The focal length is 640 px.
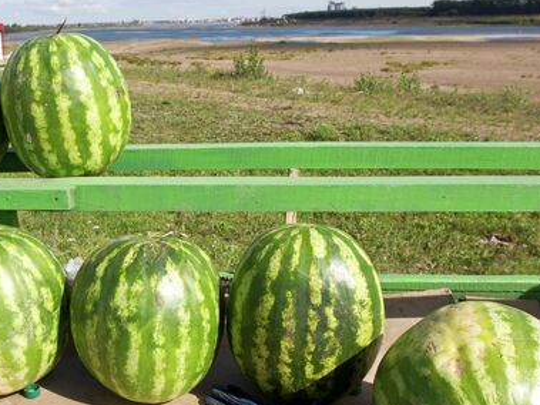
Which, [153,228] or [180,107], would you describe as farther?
[180,107]

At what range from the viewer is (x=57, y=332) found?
7.14ft

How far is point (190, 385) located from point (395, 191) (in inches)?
38.6

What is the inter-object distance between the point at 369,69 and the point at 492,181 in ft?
117

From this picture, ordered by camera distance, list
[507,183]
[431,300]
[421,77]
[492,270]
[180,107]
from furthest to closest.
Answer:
[421,77]
[180,107]
[492,270]
[431,300]
[507,183]

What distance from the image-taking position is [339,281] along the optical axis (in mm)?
2113

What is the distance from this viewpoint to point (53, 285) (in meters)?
2.17

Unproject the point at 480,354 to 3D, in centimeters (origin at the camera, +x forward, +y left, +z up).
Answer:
(186, -55, -41)

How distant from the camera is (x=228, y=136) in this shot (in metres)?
12.6

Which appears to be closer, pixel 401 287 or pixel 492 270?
pixel 401 287

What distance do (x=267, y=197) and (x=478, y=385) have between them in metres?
0.91

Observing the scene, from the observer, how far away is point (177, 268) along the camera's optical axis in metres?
2.06

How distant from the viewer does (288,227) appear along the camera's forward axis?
2254 millimetres

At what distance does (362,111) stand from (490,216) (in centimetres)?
918

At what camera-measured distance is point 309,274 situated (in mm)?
2086

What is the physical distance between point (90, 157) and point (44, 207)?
32 centimetres

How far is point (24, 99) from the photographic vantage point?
226cm

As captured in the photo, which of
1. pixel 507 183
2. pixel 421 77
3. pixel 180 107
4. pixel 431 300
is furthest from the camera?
pixel 421 77

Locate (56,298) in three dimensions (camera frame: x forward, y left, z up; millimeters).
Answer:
(2177, 750, -340)

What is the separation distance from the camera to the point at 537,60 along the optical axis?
4267 cm

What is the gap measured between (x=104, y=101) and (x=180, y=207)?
1.68ft

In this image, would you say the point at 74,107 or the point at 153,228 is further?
the point at 153,228

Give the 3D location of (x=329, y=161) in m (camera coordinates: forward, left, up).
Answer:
(3.01, -0.26, 0.19)
